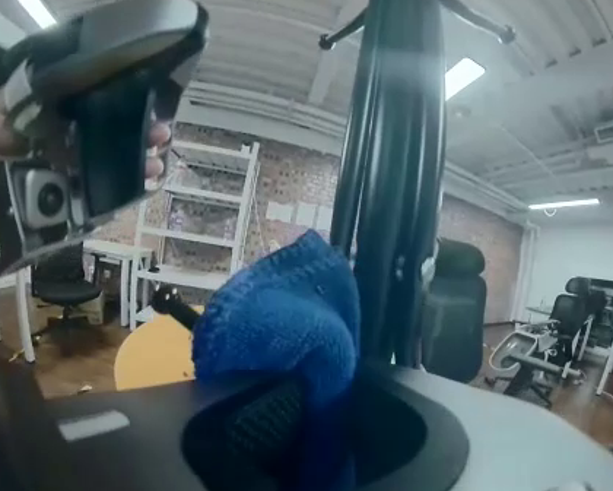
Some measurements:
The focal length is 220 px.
estimated depth of the point at (504, 345): 5 feet
farther from lens, the point at (232, 240) or the point at (213, 260): the point at (213, 260)
nearer of the point at (537, 252) and the point at (156, 257): the point at (156, 257)
the point at (504, 345)–the point at (213, 260) distance: 10 feet
farthest of the point at (226, 268) and the point at (308, 53): the point at (226, 268)
the point at (232, 240) ↔ the point at (537, 252) distance: 18 feet
estimated 3D distance, the point at (308, 53) to the point at (156, 257): 9 feet
